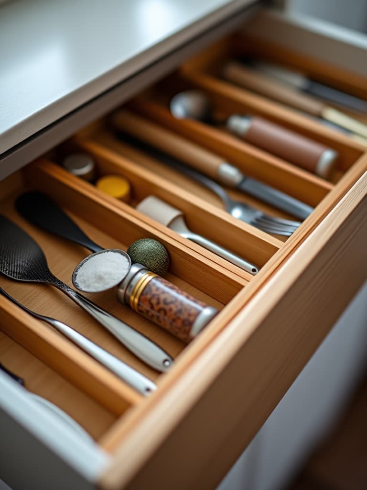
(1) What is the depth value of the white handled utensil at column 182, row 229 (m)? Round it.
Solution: 0.80 m.
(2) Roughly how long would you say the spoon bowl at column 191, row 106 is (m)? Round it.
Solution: 0.05 m.
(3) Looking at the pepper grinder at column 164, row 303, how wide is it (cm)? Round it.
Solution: 4 cm.
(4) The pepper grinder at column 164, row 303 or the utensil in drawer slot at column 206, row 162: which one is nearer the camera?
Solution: The pepper grinder.
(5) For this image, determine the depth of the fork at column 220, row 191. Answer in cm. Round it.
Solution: 85 cm.
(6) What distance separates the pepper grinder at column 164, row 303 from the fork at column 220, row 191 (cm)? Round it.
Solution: 19 cm.
